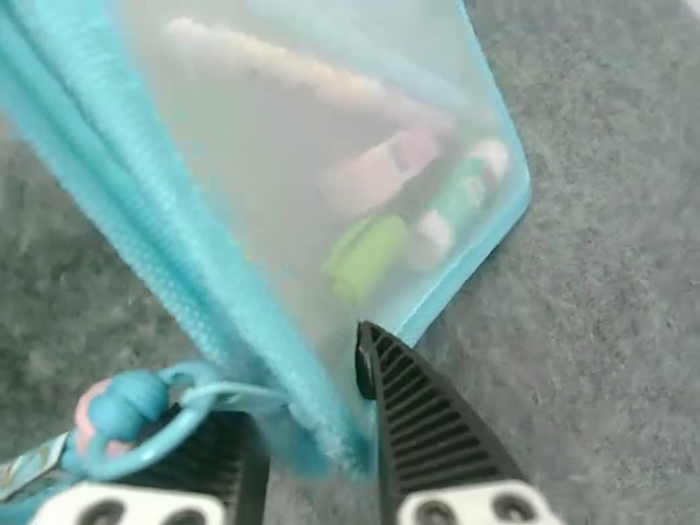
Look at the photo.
What's the camera's distance to the spot at (287,424)? -> 10.6 cm
Report the depth value at the spot at (639,500). -> 23.2 cm
How much distance separates the camera from the spot at (532,218)? -> 25.0 cm
Give me the depth of the spot at (656,382). -> 25.1 cm
Need the farther of the spot at (171,505) and the spot at (327,104) from the camera. -> the spot at (327,104)
Give the depth of the spot at (504,252) relative to the camera. -> 24.0 cm
Estimate, in the real 3D scene, the distance from the spot at (639,500) to the spot at (504,252). -> 13.2 cm
